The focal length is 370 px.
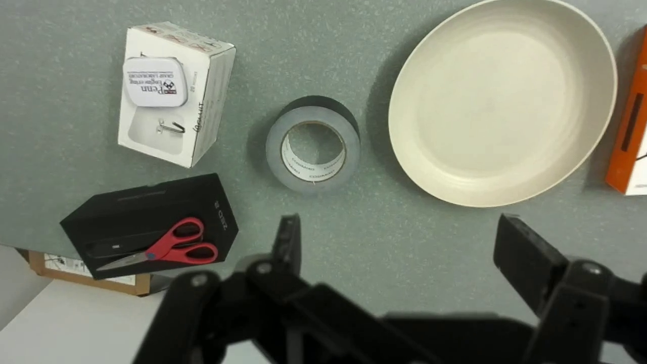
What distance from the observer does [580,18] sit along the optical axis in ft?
1.256

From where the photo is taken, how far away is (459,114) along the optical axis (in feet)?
1.533

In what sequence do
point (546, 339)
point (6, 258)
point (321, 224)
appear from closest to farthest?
point (546, 339), point (321, 224), point (6, 258)

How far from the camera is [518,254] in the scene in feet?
0.463

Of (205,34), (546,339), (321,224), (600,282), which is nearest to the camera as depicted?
(546,339)

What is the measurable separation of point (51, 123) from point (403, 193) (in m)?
0.503

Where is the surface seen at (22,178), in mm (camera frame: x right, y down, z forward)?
(-456, -7, 560)

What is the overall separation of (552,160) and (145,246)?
0.542m

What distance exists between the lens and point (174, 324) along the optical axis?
0.297ft

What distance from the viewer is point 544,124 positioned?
0.465 metres

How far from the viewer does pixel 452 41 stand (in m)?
0.429

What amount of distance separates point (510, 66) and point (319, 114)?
0.762 feet

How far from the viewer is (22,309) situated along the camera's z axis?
842 mm

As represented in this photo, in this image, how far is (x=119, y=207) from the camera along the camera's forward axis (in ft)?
1.644

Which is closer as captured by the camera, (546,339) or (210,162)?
(546,339)

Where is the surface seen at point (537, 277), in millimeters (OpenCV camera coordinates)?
(74, 33, 129)

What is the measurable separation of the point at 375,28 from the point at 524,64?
0.181 m

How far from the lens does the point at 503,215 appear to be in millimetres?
157

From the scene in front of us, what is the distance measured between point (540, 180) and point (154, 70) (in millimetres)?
470

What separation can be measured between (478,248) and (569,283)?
493 millimetres

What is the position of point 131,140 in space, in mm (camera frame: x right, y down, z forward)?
(-218, -49, 419)

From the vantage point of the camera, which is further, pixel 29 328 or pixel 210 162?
pixel 29 328
